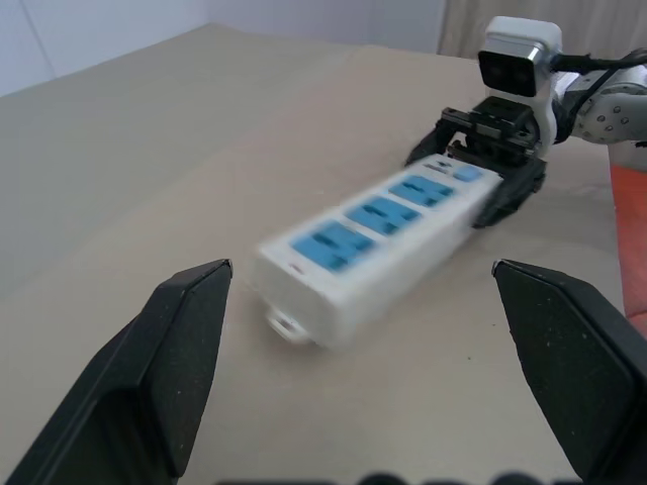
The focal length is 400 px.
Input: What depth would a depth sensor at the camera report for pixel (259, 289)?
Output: 9.0 inches
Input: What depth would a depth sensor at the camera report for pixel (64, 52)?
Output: 25.2 inches
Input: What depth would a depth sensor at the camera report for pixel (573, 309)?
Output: 2.8 inches
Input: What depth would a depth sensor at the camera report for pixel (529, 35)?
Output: 10.2 inches
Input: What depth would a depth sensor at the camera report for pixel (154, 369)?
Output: 2.4 inches
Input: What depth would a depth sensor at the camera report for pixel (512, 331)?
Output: 3.8 inches
